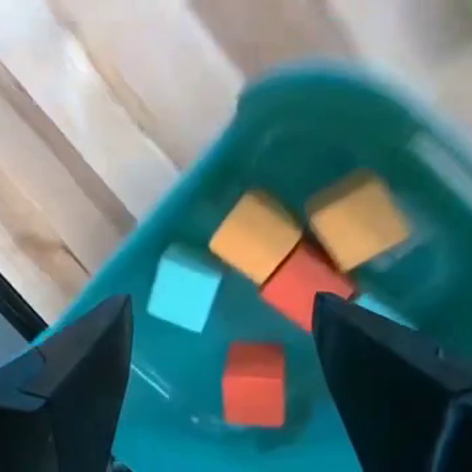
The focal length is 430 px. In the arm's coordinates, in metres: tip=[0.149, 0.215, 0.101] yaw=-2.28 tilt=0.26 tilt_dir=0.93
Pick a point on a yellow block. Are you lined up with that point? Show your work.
Yellow block: at (256, 236)
Spot straight below the gripper: (259, 221)
Error right in the image ≈ -0.001 m
Error up in the image ≈ -0.007 m
Image right, in the arm's axes = (cos(yaw), sin(yaw)) = (cos(-2.28), sin(-2.28)) = (-0.651, -0.759)
Image up, in the arm's axes = (-sin(yaw), cos(yaw)) = (0.759, -0.651)
Move = error right * image right + error up * image up = -0.001 * (-0.651, -0.759) + (-0.007) * (0.759, -0.651) = (-0.005, 0.005) m
Goal = tip + move = (0.149, 0.215) + (-0.005, 0.005) = (0.144, 0.220) m
Length of the move = sqrt((-0.005)^2 + 0.005^2) = 0.007 m
Lined up (within 0.02 m)? 0.007 < 0.02, so yes
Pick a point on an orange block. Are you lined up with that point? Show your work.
Orange block: at (253, 375)
Spot straight below the gripper: (259, 221)
Error right in the image ≈ 0.002 m
Error up in the image ≈ -0.081 m
Image right, in the arm's axes = (cos(yaw), sin(yaw)) = (cos(-2.28), sin(-2.28)) = (-0.651, -0.759)
Image up, in the arm's axes = (-sin(yaw), cos(yaw)) = (0.759, -0.651)
Move = error right * image right + error up * image up = 0.002 * (-0.651, -0.759) + (-0.081) * (0.759, -0.651) = (-0.063, 0.051) m
Goal = tip + move = (0.149, 0.215) + (-0.063, 0.051) = (0.086, 0.266) m
Length of the move = sqrt((-0.063)^2 + 0.051^2) = 0.081 m
Lined up (within 0.02 m)? 0.081 >= 0.02, so no
